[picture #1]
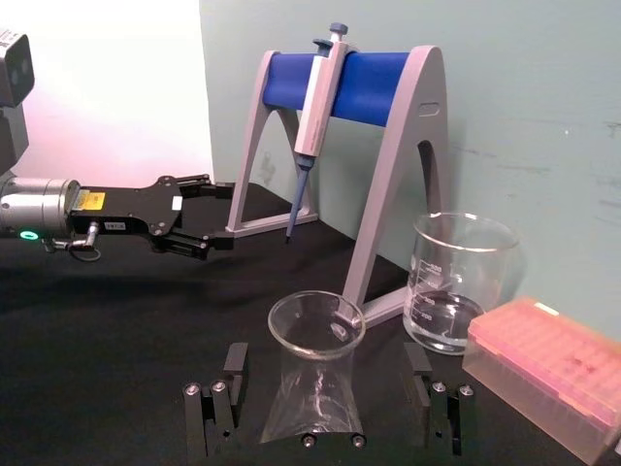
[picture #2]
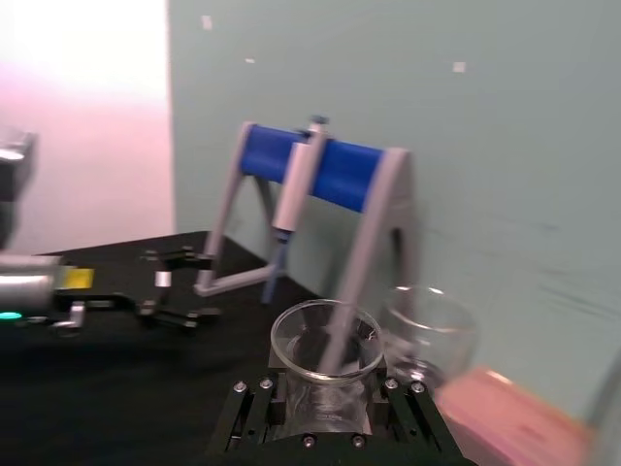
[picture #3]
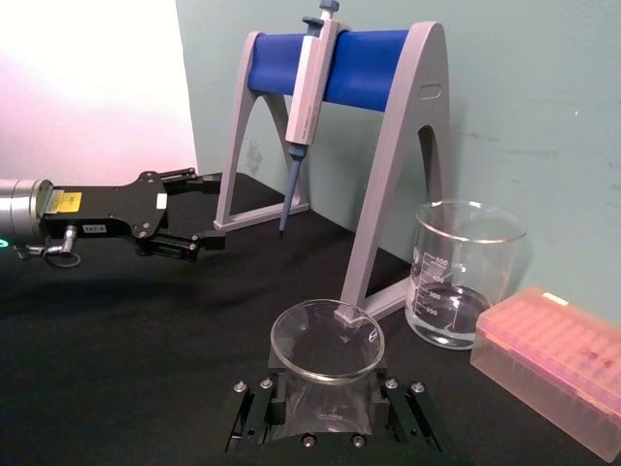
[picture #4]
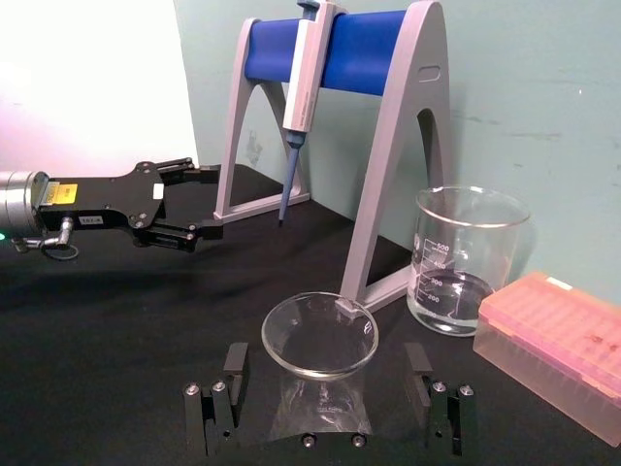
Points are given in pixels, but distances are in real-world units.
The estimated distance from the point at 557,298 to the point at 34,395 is 42.8 centimetres.
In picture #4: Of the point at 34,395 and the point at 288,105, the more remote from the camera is the point at 288,105.
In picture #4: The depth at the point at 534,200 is 35.0 centimetres.
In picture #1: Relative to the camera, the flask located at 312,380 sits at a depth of 16.3 centimetres.
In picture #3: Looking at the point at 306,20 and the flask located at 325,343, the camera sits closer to the flask located at 325,343.
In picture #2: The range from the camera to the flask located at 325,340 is 18.0 centimetres.
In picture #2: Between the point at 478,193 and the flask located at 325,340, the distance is 30.3 centimetres.
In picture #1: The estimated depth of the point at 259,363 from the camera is 35.0 centimetres.
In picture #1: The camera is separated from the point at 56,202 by 33.5 centimetres.
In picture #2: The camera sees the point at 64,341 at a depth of 47.0 centimetres.
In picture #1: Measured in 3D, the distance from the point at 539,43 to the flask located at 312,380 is 34.4 centimetres.
